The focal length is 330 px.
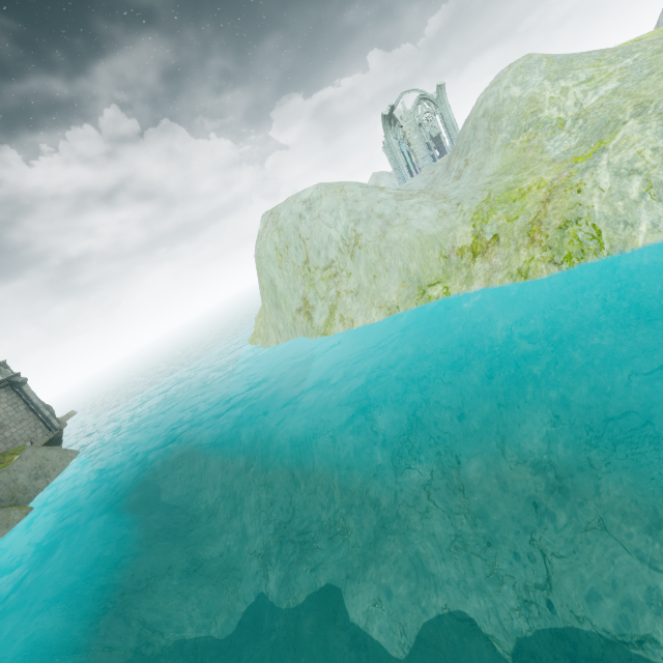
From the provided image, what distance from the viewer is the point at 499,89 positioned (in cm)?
1764

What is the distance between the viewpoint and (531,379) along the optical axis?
1106 centimetres

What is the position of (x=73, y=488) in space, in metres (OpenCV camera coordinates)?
(-17.48, 10.62, 22.42)

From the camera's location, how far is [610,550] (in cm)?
844

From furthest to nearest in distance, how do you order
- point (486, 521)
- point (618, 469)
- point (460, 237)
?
point (460, 237)
point (486, 521)
point (618, 469)

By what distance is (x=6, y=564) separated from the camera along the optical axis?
621 inches

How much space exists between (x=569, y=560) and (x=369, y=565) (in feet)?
19.7

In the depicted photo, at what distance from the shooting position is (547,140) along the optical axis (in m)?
14.5

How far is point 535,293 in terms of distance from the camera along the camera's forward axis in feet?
38.7

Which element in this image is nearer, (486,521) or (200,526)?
(486,521)

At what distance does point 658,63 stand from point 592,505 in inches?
633

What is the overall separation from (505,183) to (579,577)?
1443 cm

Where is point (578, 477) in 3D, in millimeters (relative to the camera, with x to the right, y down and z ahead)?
(7040, 4147, 9445)

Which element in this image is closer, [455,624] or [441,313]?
[455,624]

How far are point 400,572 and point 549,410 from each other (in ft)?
22.9

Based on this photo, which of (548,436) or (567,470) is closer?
(567,470)

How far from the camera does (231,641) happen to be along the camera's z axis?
1417cm

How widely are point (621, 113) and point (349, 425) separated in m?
16.0

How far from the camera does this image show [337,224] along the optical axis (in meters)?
19.8

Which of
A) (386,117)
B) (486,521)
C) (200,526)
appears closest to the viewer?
(486,521)

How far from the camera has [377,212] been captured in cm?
1848

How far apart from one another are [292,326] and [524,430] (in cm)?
1546

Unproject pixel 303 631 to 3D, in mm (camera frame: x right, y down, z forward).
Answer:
(-990, 10425, 11523)
